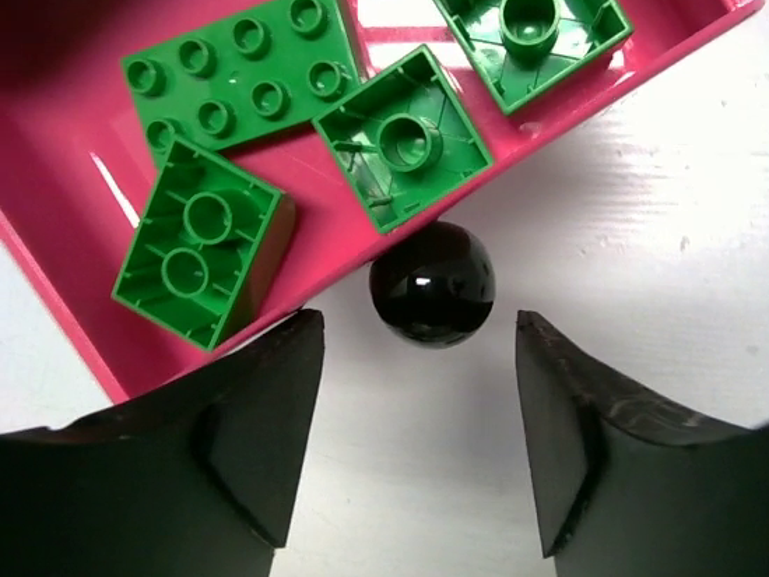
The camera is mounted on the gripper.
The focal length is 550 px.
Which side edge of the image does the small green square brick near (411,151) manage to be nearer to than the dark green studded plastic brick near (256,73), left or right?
right
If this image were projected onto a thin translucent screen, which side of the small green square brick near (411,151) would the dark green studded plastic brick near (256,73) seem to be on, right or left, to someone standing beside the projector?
left
